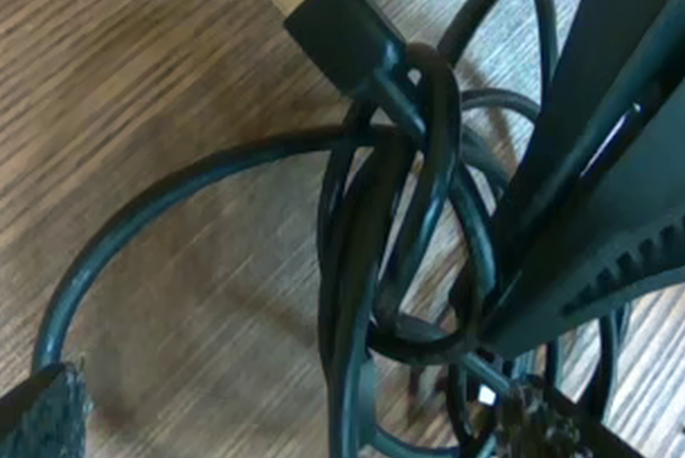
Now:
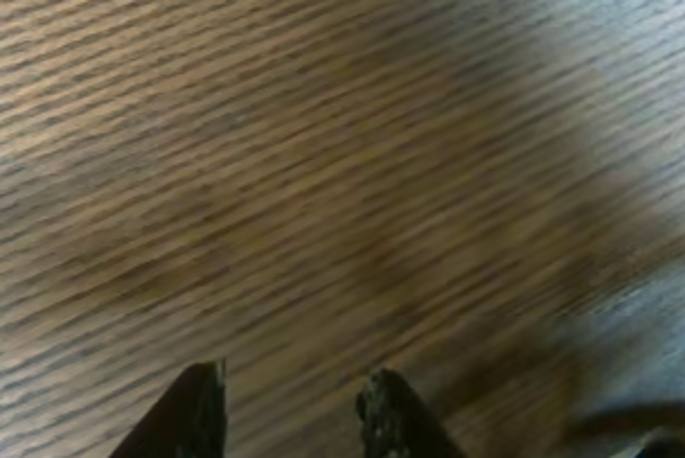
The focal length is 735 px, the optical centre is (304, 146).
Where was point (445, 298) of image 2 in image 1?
[143, 90]
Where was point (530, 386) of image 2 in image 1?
[237, 142]
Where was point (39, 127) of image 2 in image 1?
out of view
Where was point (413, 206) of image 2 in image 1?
[93, 30]
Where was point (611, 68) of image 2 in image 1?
out of view
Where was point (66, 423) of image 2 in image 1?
out of view
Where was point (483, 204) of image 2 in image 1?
[148, 18]
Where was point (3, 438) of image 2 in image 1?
out of view
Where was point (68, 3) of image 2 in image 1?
out of view
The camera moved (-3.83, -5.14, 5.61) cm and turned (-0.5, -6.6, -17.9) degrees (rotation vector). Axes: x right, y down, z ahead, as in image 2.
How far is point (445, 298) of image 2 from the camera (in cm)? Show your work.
Match in image 1: (143, 90)
Lens distortion: small
With the camera's turn undone = (143, 90) rotated by (0.5, 6.6, 17.9) degrees = (254, 52)
Disparity in y = 52 − 298 = -246 px
Pixels from centre = 52 − 146 = -94 px
Depth = (focal length × move down − pixels from centre × move ahead) / disparity = (735 × (-5.14) − (-94) × 5.61) / (-246) = (-3777.9 − (-527.34)) / (-246) = -3250.56 / (-246) = 13.2 cm
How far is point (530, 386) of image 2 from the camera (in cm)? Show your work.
Match in image 1: (237, 142)
Lens distortion: small
With the camera's turn undone = (237, 142) rotated by (0.5, 6.6, 17.9) degrees = (326, 128)
Disparity in y = 128 − 386 = -258 px
Pixels from centre = 128 − 146 = -18 px
Depth = (focal length × move down − pixels from centre × move ahead) / disparity = (735 × (-5.14) − (-18) × 5.61) / (-258) = (-3777.9 − (-100.98)) / (-258) = -3676.92 / (-258) = 14.3 cm
